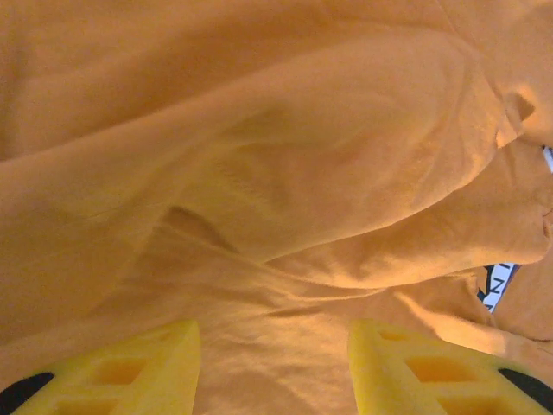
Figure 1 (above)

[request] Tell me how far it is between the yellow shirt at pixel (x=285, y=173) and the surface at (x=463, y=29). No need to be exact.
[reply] 0.11m
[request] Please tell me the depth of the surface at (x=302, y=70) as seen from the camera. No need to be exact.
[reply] 0.12m
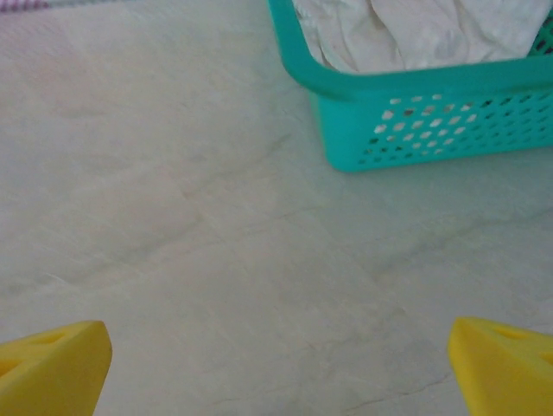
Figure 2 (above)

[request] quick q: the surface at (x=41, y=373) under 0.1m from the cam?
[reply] yes
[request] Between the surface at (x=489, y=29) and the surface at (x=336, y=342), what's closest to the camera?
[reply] the surface at (x=336, y=342)
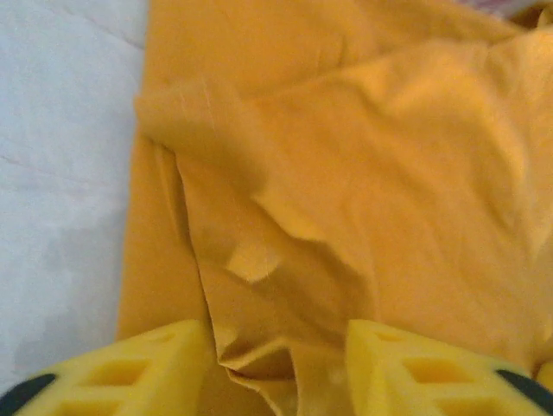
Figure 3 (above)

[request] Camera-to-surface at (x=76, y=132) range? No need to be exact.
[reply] 0.10m
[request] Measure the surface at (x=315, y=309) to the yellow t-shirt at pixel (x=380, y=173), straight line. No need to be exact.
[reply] 0.06m
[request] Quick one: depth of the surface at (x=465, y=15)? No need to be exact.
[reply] 0.17m
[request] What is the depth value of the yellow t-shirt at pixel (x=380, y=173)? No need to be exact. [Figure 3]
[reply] 0.14m
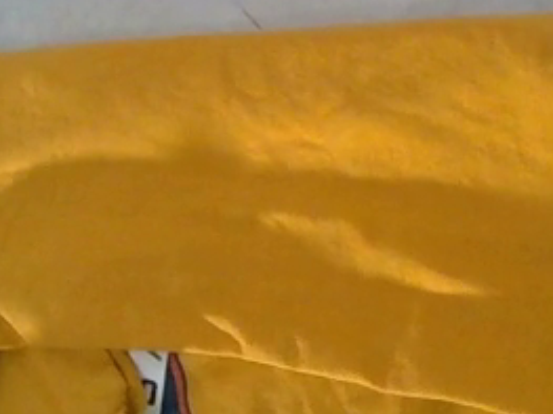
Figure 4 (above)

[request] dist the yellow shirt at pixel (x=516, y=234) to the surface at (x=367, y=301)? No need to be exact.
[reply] 0.05m
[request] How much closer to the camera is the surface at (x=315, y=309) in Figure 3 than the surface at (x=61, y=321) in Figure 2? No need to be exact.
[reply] 0.08m
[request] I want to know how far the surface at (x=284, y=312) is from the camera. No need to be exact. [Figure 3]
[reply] 0.11m
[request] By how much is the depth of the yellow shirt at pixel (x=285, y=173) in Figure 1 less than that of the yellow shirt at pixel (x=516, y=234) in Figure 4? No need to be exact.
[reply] 0.08m
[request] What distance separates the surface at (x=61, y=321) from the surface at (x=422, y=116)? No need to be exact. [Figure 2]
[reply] 0.23m
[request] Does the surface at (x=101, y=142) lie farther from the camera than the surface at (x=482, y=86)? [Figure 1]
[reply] no
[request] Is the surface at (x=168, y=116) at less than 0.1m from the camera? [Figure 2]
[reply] no
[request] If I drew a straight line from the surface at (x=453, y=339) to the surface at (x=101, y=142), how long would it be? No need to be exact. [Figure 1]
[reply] 0.19m
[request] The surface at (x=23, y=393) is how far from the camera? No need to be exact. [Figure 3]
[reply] 0.06m
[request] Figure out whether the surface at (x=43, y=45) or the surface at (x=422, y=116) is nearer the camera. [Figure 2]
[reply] the surface at (x=422, y=116)
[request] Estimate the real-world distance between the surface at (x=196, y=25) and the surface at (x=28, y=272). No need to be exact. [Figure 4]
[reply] 0.10m
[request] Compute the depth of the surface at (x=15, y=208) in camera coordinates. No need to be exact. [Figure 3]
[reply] 0.09m
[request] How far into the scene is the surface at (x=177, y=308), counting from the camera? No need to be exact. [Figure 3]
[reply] 0.10m
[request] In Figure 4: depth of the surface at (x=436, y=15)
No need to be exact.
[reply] 0.23m
